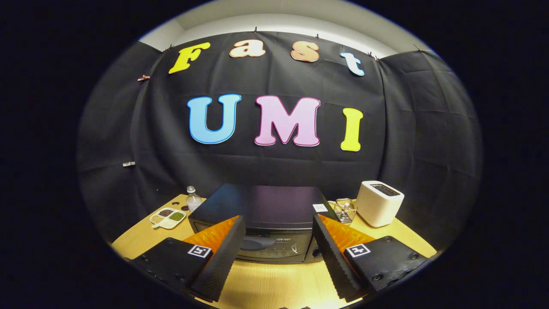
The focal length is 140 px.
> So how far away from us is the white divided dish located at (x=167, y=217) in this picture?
Approximately 42 cm.
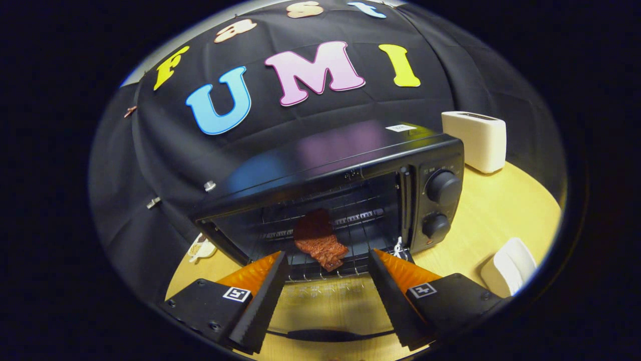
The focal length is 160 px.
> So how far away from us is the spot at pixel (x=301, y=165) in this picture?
Approximately 17 cm.
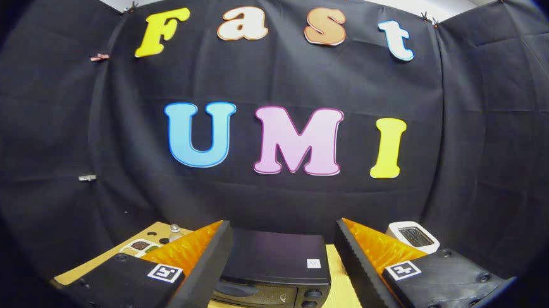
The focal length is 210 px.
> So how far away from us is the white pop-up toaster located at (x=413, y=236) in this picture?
Approximately 49 cm.
